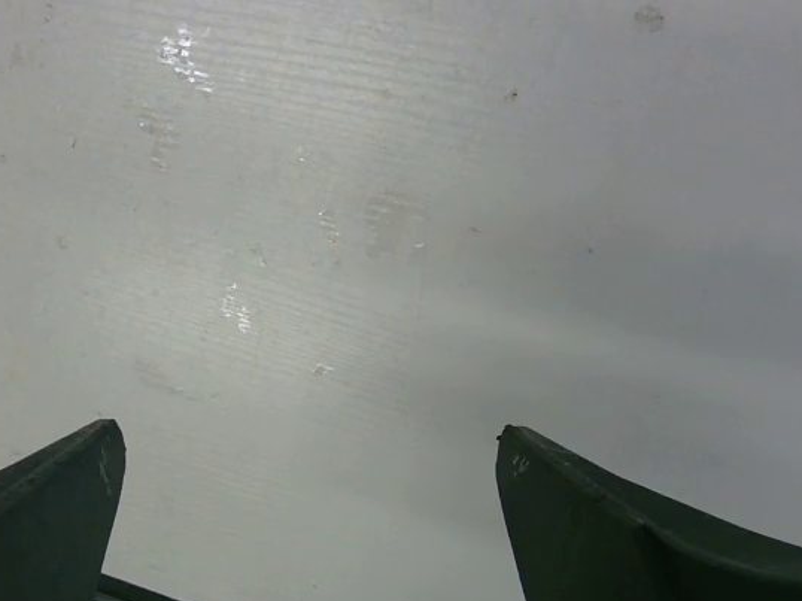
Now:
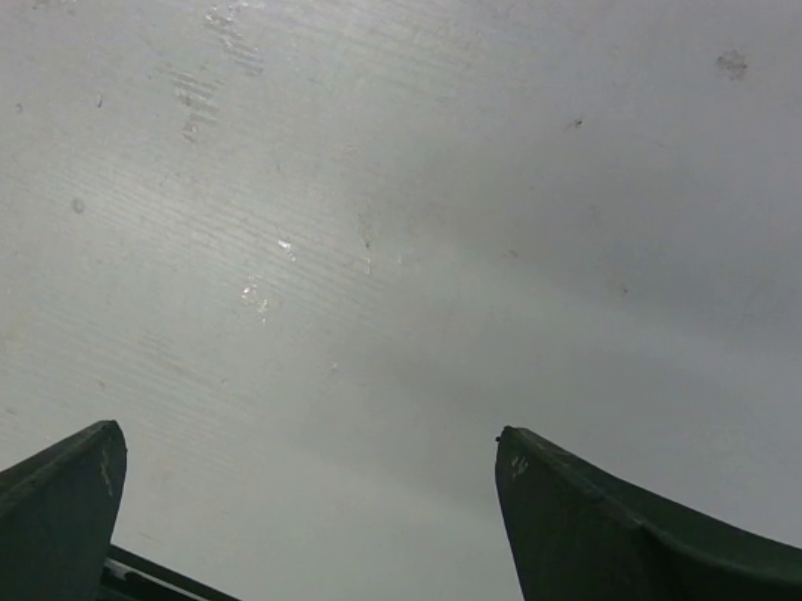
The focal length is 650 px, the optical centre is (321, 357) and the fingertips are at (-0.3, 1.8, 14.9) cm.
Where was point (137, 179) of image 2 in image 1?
[114, 208]
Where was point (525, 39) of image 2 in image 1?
[450, 25]
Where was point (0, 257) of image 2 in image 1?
out of view
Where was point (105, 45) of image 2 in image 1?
[73, 90]
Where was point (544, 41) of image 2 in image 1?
[468, 23]
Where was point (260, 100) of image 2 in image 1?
[216, 120]
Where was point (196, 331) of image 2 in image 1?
[183, 350]
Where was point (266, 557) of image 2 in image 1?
[278, 579]
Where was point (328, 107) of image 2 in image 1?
[279, 116]
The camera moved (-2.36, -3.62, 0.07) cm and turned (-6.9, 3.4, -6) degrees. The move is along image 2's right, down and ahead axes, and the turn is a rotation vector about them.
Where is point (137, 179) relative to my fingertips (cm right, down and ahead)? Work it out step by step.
Match in image 1: (114, 208)
Lens distortion: small
Without the rotation = (114, 208) rotated by (6.9, -3.4, 6) degrees = (84, 94)
Disparity in y = 94 − 179 = -85 px
Pixels from centre = 94 − 357 = -263 px
Depth = (focal length × move down − pixels from centre × move ahead) / disparity = (650 × (-3.62) − (-263) × 0.07) / (-85) = (-2353 − (-18.41)) / (-85) = -2334.59 / (-85) = 27.5 cm
Right of the camera = (x − centre x) × depth / focal length = (137 − 321) × 27.5 / 650 = -7.8 cm
Down from the camera = (y − centre y) × depth / focal length = (179 − 357) × 27.5 / 650 = -7.5 cm
From the fingertips = (right, down, depth) − fingertips = (-7.8, -7.5, 27.5) − (-0.3, 1.8, 14.9) = (-7.5, -9.3, 12.6) cm
If I closed now, would that point be between the fingertips? no
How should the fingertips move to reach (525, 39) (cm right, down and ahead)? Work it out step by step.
Match in image 1: (450, 25)
Lens distortion: small
Without the rotation = (450, 25) rotated by (6.9, -3.4, 6) degrees = (458, -61)
Disparity in y = -61 − 39 = -100 px
Pixels from centre = -61 − 357 = -418 px
Depth = (focal length × move down − pixels from centre × move ahead) / disparity = (650 × (-3.62) − (-418) × 0.07) / (-100) = (-2353 − (-29.26)) / (-100) = -2323.74 / (-100) = 23.2 cm
Right of the camera ≈ 7.4 cm
Down from the camera ≈ -11.5 cm
From the fingertips = (right, down, depth) − fingertips = (7.4, -11.5, 23.2) − (-0.3, 1.8, 14.9) = (7.7, -13.3, 8.3) cm
If I closed now, would that point be between the fingertips? no
